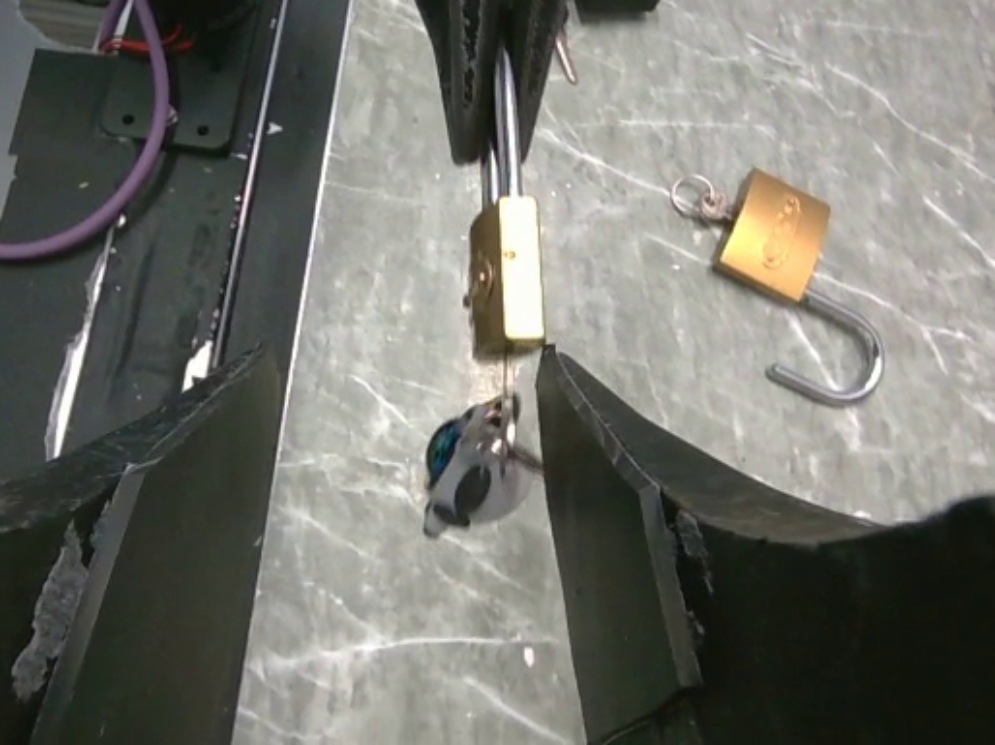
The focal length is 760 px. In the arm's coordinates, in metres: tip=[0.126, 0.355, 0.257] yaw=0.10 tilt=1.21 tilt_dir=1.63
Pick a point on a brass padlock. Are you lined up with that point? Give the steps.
Brass padlock: pixel (771, 246)
Spot straight below the gripper: (364, 470)
Gap right in the image: about 0.224 m
Gap up in the image: about 0.124 m
Image right, in the arm's axes = (cos(yaw), sin(yaw)) = (cos(0.10), sin(0.10)) = (0.995, 0.100)
Image up, in the arm's axes = (-sin(yaw), cos(yaw)) = (-0.100, 0.995)
Move = gap right * image right + gap up * image up = 0.224 * (0.995, 0.100) + 0.124 * (-0.100, 0.995) = (0.210, 0.146) m
Target = tip + move = (0.126, 0.355) + (0.210, 0.146) = (0.336, 0.501) m
Length of the move = sqrt(0.210^2 + 0.146^2) = 0.256 m
Lined up (within 0.02 m)? 0.256 >= 0.02, so no
